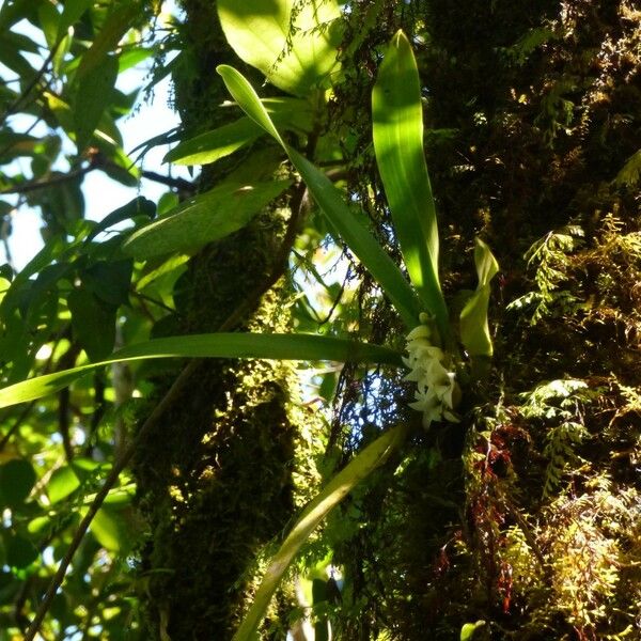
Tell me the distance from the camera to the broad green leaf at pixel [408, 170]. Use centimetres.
99 centimeters
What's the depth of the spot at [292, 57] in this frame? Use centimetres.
124 centimeters
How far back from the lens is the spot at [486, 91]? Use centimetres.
110 centimeters
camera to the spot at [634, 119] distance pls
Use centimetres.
104 centimeters
